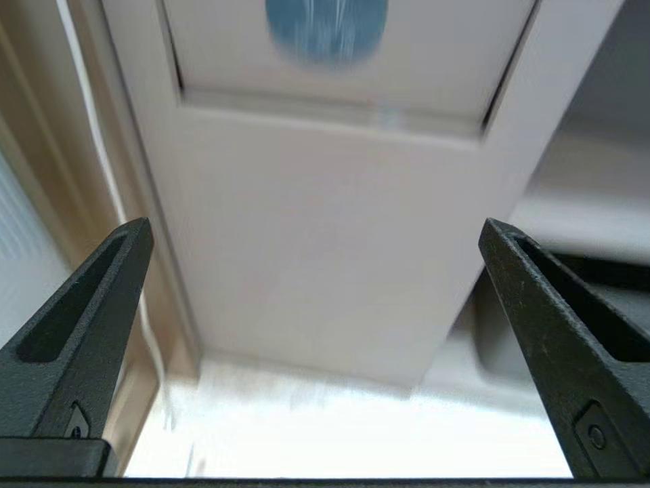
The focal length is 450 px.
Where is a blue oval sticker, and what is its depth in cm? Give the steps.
Location: (326, 30)
Edges: (271, 34), (382, 34)
Size in pixels = 382 − 271 = 111 px
Actual size ≈ 9.4 cm
Distance from the camera = focal length × actual size / size in pixels = 450 × 9.4 / 111 = 38.1 cm
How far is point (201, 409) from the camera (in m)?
0.816
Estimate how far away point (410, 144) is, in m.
0.431
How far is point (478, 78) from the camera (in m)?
0.379
